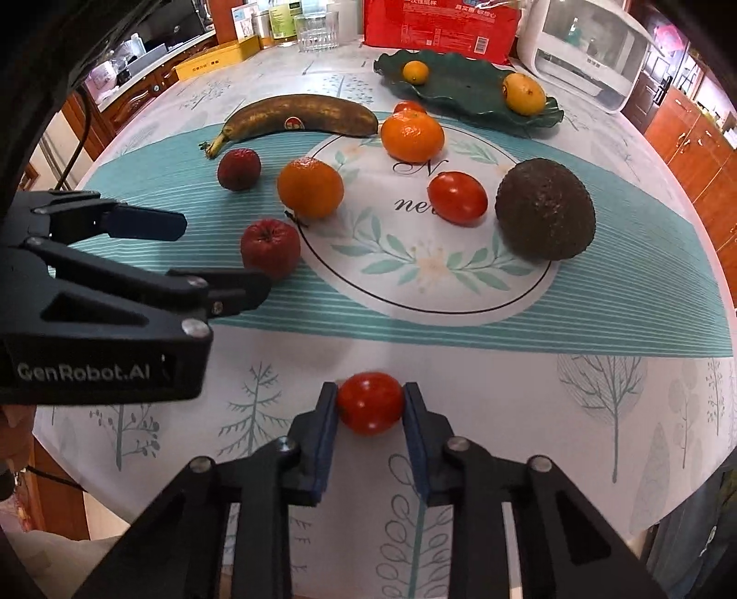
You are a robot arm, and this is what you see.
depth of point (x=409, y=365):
5 in
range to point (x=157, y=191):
7 in
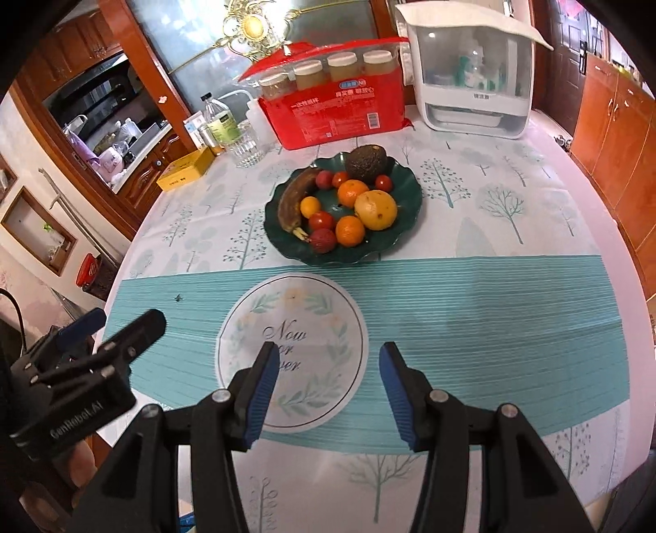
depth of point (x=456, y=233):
12 in
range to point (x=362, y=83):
14 in
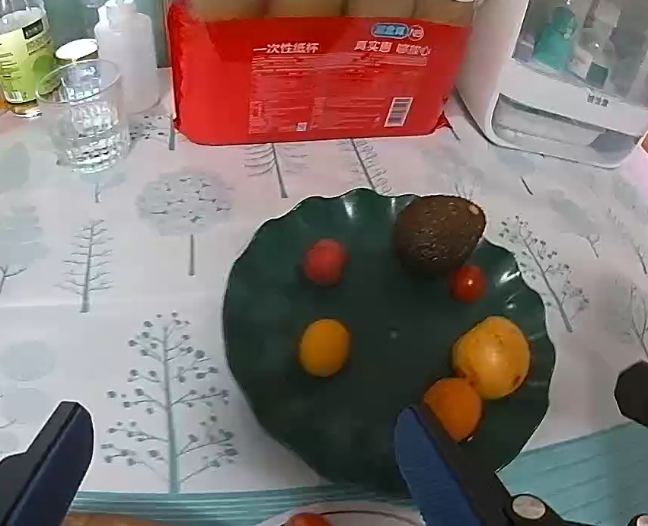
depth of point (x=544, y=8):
18 in
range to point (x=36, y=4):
15 in
